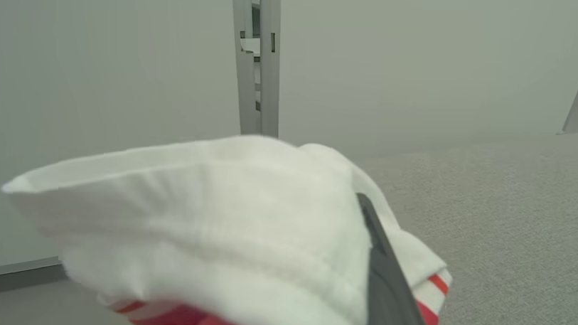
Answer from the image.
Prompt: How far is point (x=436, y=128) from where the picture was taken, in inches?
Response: 34.9 inches.

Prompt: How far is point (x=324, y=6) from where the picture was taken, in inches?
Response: 27.5 inches.

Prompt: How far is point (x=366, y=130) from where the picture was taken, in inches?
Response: 32.9 inches.

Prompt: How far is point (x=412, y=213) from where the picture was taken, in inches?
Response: 14.9 inches.

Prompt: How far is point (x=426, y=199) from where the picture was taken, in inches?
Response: 15.9 inches.

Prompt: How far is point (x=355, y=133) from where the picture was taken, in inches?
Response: 32.8 inches.

